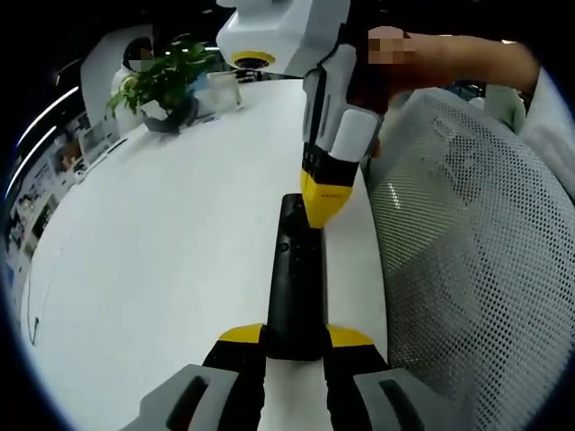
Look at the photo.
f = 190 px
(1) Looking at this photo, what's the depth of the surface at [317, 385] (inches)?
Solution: about 3.8 in
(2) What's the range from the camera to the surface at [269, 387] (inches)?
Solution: about 3.7 in
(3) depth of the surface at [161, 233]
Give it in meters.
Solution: about 0.182 m
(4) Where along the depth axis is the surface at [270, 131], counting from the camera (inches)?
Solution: about 13.5 in
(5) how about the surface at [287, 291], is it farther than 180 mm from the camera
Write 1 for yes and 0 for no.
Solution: 0
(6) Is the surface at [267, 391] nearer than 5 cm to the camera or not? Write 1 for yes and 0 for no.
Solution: 0
